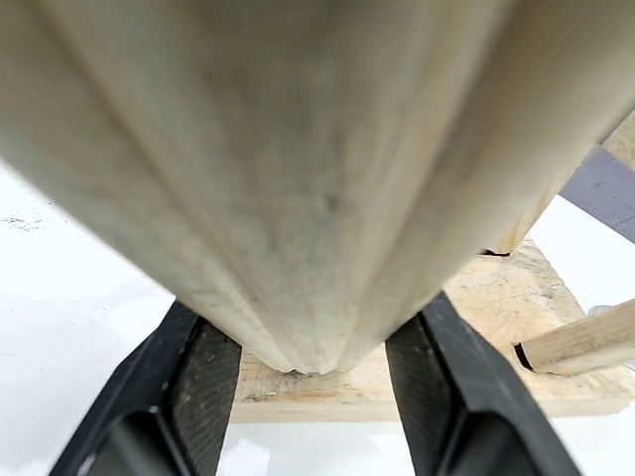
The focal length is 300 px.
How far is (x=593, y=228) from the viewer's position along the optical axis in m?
0.282

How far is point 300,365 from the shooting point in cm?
9.2

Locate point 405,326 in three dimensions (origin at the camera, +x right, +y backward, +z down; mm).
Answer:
(21, -71, 16)

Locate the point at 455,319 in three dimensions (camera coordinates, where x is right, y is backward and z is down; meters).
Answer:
(0.031, -0.065, 0.014)

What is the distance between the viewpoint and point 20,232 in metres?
0.206

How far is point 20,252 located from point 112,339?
100 mm

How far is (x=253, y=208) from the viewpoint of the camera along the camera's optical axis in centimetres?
4.5

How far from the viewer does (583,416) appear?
0.519 feet

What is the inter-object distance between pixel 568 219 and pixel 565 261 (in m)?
0.066

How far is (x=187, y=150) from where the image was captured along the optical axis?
0.039 m

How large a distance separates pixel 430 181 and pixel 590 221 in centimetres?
35.3

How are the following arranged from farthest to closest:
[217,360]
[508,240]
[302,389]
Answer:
[508,240]
[302,389]
[217,360]

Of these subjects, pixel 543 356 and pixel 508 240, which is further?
pixel 508 240

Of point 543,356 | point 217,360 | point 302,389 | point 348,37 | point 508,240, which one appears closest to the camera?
point 348,37

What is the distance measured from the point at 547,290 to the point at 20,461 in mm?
288

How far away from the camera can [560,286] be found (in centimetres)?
19.6

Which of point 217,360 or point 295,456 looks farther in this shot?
point 295,456

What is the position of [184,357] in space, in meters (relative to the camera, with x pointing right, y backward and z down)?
(-0.026, -0.060, 0.020)

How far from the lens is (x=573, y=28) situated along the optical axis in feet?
0.097

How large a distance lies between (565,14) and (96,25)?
0.155ft

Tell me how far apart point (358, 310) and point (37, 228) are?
0.828ft

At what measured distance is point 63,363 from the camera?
154 millimetres

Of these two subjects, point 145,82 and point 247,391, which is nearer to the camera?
point 145,82
